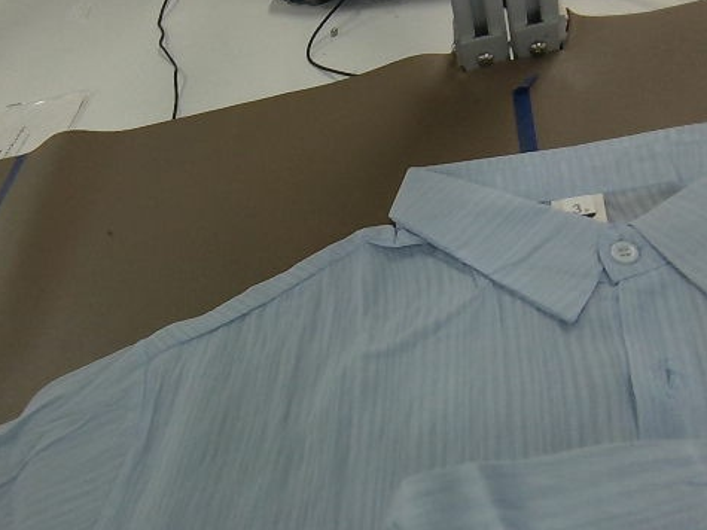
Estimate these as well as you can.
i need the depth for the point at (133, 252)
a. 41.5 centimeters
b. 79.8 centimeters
a. 41.5 centimeters

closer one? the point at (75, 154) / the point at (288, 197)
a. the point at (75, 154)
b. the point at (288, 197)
b. the point at (288, 197)

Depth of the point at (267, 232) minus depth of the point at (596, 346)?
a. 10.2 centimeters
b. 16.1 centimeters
a. 10.2 centimeters

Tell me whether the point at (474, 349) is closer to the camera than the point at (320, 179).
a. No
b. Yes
b. Yes

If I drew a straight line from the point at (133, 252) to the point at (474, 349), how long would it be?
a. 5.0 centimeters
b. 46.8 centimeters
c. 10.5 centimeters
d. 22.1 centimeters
d. 22.1 centimeters

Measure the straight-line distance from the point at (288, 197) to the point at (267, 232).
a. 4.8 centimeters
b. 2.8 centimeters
b. 2.8 centimeters

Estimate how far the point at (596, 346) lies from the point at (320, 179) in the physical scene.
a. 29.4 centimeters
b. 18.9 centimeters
b. 18.9 centimeters

